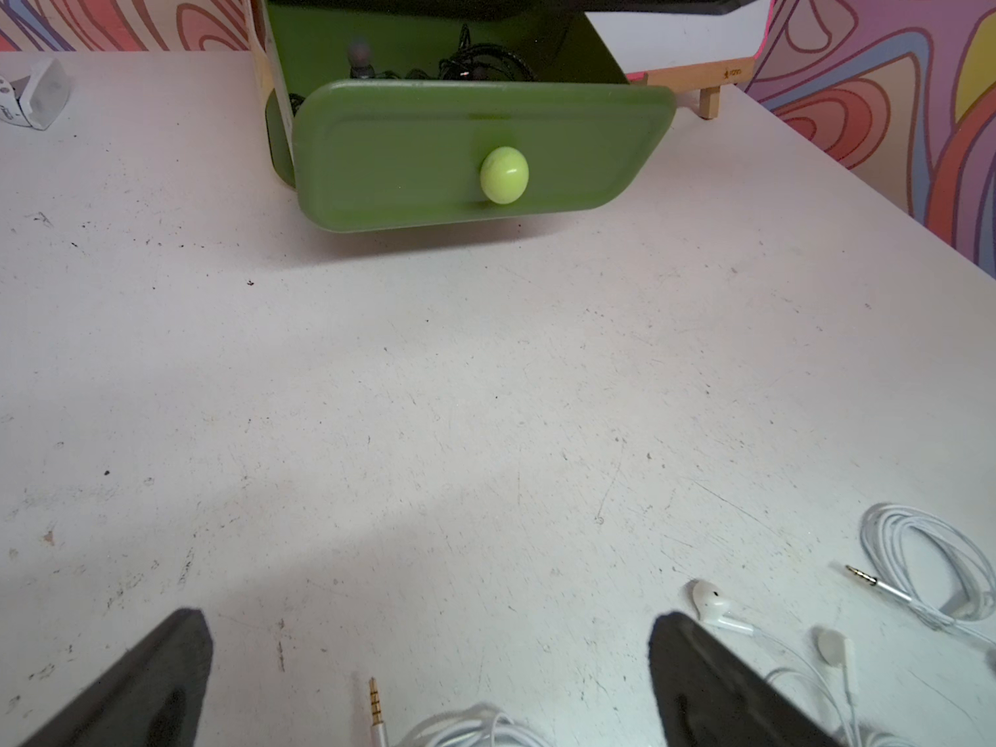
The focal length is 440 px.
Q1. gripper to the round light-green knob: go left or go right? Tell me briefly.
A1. Right, as far as I can tell.

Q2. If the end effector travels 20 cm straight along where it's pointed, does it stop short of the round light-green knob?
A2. Nope

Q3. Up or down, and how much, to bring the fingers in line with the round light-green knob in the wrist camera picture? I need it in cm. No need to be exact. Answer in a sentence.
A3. The round light-green knob is 8 cm up.

